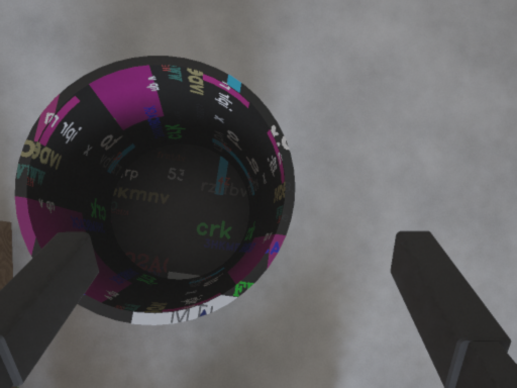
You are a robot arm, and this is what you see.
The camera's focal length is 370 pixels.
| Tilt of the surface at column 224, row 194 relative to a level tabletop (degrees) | 0 degrees |
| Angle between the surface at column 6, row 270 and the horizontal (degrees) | 90 degrees |
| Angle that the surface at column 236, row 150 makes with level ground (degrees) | 86 degrees |
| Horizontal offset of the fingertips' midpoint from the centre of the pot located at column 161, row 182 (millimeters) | 44 mm |
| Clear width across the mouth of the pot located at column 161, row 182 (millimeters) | 110 mm |
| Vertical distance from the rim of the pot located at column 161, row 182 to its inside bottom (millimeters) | 105 mm |
